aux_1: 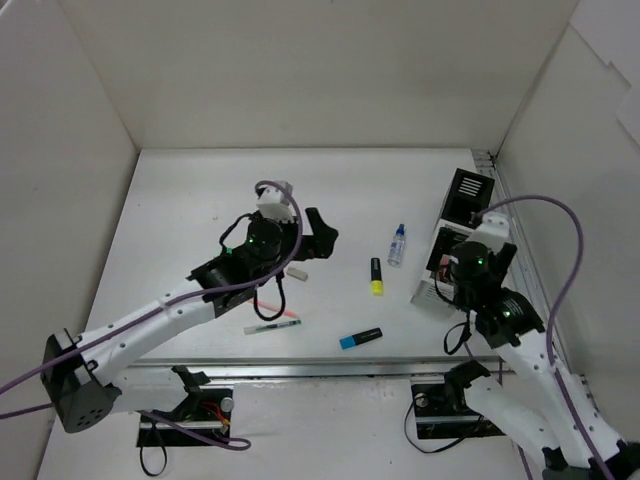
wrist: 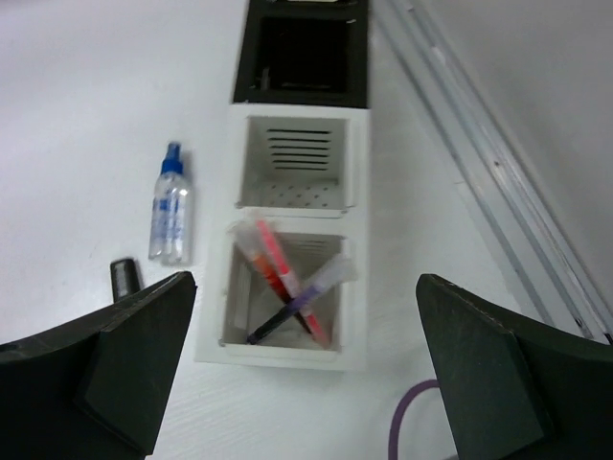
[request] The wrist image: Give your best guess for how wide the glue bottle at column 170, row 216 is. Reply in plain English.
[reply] Around 1.6 inches across.
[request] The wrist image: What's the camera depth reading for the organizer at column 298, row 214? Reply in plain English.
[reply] Looks like 10.0 inches.
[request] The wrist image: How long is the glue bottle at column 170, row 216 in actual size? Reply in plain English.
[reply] That's around 5.2 inches.
